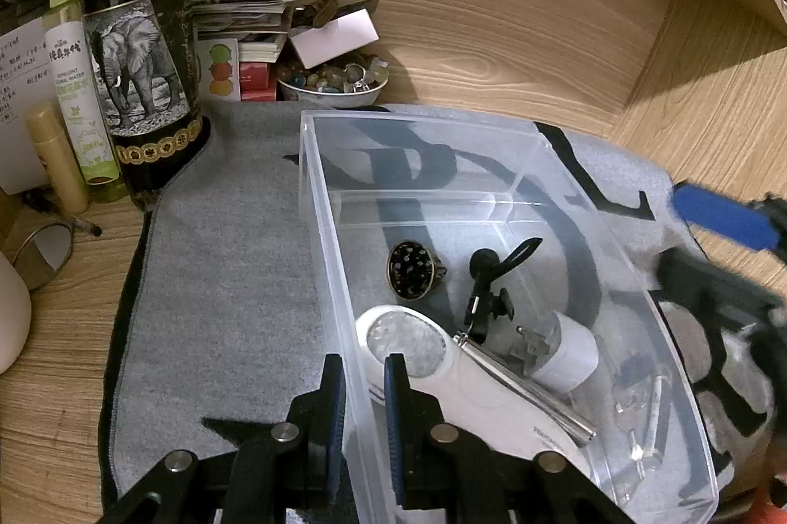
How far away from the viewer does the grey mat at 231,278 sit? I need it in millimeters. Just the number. 196
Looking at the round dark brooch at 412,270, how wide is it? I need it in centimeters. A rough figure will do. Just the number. 3
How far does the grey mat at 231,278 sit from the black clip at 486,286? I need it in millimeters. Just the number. 149
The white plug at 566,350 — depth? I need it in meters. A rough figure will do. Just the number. 0.16
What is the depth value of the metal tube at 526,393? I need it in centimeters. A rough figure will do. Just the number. 15
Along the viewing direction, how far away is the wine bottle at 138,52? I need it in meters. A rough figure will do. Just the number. 0.13
